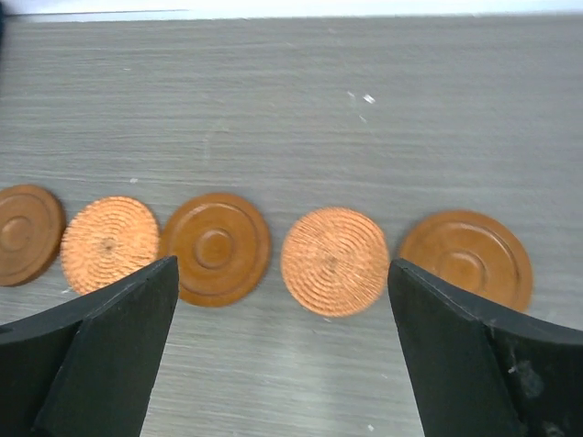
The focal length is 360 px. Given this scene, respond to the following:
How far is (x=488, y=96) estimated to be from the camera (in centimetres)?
35.5

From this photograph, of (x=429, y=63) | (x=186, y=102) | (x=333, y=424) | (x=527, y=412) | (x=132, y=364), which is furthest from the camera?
(x=186, y=102)

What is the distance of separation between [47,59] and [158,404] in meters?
0.428

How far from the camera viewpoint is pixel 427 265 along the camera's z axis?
1.017ft

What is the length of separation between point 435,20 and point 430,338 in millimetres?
391

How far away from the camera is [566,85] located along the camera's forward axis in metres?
0.348

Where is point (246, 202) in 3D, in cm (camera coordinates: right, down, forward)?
(-4.3, -1.5, 34.6)

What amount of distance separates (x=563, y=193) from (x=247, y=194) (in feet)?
0.944

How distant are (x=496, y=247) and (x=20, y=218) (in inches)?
18.48

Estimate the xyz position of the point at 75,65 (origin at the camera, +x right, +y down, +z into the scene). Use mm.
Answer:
(-263, -186, 434)

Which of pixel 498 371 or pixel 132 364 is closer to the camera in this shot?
pixel 498 371

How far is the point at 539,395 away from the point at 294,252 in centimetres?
27.3

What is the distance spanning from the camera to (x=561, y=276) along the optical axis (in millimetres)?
302

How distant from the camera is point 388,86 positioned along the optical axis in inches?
14.64

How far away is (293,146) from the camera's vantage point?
36.7 cm

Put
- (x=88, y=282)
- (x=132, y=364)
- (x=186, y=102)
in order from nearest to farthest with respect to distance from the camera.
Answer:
(x=132, y=364) < (x=88, y=282) < (x=186, y=102)

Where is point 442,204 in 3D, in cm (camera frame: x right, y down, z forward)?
(13.8, -1.3, 33.2)

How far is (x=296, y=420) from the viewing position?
11.68 inches

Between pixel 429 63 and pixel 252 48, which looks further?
pixel 252 48

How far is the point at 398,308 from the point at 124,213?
315 mm

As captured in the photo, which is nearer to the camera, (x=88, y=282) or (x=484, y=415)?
(x=484, y=415)

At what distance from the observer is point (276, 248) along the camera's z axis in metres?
0.340

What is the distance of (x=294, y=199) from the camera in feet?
1.152
